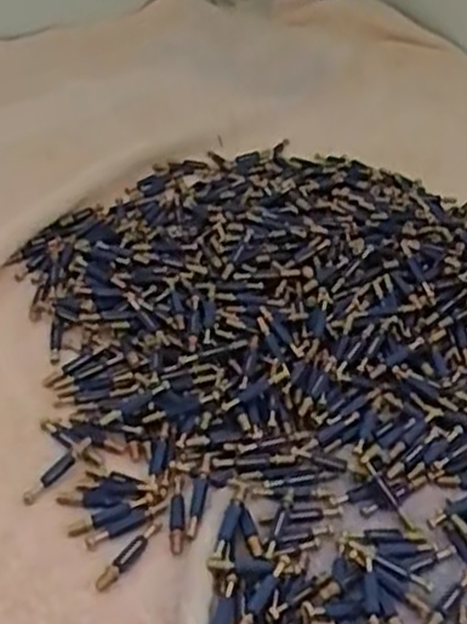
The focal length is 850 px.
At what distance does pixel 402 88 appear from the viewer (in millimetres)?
751

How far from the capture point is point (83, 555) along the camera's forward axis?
386mm

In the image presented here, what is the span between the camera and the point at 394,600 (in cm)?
37.5

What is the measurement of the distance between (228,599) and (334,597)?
0.148ft

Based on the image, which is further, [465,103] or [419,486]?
[465,103]

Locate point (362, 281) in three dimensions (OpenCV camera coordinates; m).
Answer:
(0.079, -0.019, 0.517)

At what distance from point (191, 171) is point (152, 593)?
342 millimetres

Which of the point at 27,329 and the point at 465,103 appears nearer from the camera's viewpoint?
the point at 27,329

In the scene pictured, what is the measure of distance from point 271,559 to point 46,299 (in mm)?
213

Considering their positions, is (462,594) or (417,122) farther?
(417,122)

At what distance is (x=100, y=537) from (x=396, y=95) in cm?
49.9

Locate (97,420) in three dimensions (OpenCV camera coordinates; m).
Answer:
(-0.068, 0.054, 0.436)

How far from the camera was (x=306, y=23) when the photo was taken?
841mm

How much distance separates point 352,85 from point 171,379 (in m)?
0.392

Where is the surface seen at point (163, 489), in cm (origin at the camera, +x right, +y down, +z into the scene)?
(-3.3, 8.3, 41.0)

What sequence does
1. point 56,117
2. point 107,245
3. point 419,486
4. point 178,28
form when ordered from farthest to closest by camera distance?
point 178,28
point 56,117
point 107,245
point 419,486

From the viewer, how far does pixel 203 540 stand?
0.391 meters

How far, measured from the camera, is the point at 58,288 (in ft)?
1.682

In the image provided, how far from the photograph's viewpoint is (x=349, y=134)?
2.230 feet

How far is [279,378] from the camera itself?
0.458m

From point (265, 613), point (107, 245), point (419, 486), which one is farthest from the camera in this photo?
point (107, 245)

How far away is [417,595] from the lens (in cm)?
38.1

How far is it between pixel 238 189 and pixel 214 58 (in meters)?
0.254
